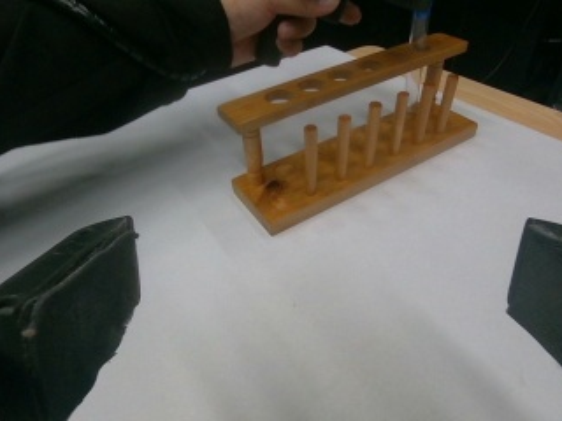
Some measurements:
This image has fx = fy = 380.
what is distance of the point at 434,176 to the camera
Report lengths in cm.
33.9 centimeters
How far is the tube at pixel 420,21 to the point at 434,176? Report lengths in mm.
131 millimeters
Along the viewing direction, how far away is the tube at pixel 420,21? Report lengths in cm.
31.7 centimeters
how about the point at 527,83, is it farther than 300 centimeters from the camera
no
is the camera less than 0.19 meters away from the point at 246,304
no
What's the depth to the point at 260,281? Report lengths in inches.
10.5 inches
